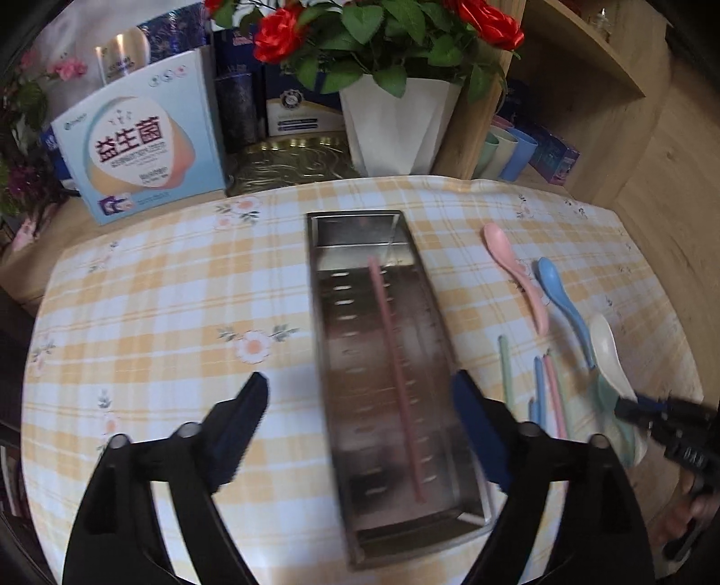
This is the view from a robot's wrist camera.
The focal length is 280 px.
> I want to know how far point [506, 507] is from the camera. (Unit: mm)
43 mm.
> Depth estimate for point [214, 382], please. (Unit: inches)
8 in.
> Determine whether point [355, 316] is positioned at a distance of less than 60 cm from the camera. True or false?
True.
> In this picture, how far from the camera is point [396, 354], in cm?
22 cm.
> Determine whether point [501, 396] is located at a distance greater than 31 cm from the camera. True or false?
False.
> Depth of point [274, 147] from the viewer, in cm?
46 cm.
